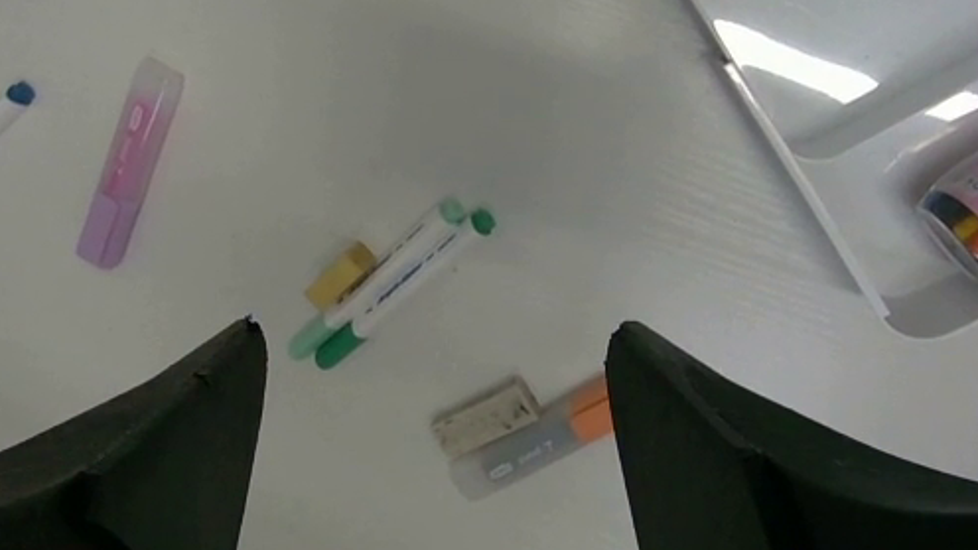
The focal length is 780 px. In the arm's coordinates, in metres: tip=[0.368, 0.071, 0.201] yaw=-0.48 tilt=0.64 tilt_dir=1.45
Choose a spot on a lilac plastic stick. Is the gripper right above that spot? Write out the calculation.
Lilac plastic stick: at (152, 99)
Where the gripper would land: (560, 150)
Gap right in the image ≈ -0.202 m
Gap up in the image ≈ 0.019 m
Image right, in the arm's axes = (cos(yaw), sin(yaw)) = (cos(-0.48), sin(-0.48)) = (0.887, -0.462)
Image up, in the arm's axes = (-sin(yaw), cos(yaw)) = (0.462, 0.887)
Move = gap right × image right + gap up × image up = -0.202 × (0.887, -0.462) + 0.019 × (0.462, 0.887) = (-0.170, 0.110) m
Goal = tip + move = (0.368, 0.071) + (-0.170, 0.110) = (0.198, 0.181) m
Distance to move = √((-0.170)² + 0.110²) = 0.202 m
Lined up (within 0.02 m)? 0.202 ≥ 0.02, so no
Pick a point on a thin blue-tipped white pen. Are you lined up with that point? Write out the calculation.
Thin blue-tipped white pen: at (16, 99)
Where the gripper would land: (560, 150)
Gap right in the image ≈ -0.285 m
Gap up in the image ≈ 0.016 m
Image right, in the arm's axes = (cos(yaw), sin(yaw)) = (cos(-0.48), sin(-0.48)) = (0.887, -0.462)
Image up, in the arm's axes = (-sin(yaw), cos(yaw)) = (0.462, 0.887)
Move = gap right × image right + gap up × image up = -0.285 × (0.887, -0.462) + 0.016 × (0.462, 0.887) = (-0.245, 0.146) m
Goal = tip + move = (0.368, 0.071) + (-0.245, 0.146) = (0.123, 0.217) m
Distance to move = √((-0.245)² + 0.146²) = 0.285 m
Lined up (within 0.02 m)? 0.285 ≥ 0.02, so no
